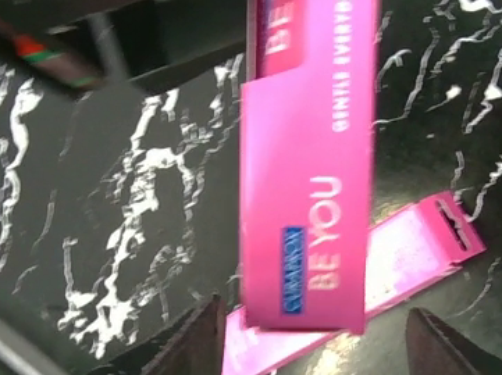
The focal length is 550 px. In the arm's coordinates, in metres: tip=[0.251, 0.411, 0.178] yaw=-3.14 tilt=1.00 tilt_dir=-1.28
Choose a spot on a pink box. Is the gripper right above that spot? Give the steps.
Pink box: at (308, 92)
Spot straight below the gripper: (309, 321)
Error right in the image ≈ 0.010 m
Error up in the image ≈ 0.056 m
Image right, in the arm's axes = (cos(yaw), sin(yaw)) = (cos(-3.14), sin(-3.14)) = (-1.000, -0.002)
Image up, in the arm's axes = (-sin(yaw), cos(yaw)) = (0.002, -1.000)
Move = error right * image right + error up * image up = 0.010 * (-1.000, -0.002) + 0.056 * (0.002, -1.000) = (-0.010, -0.056) m
Target = tip + move = (0.251, 0.411) + (-0.010, -0.056) = (0.241, 0.355) m
Distance to move = sqrt((-0.010)^2 + (-0.056)^2) = 0.057 m
Lined up (within 0.02 m)? 0.057 >= 0.02, so no
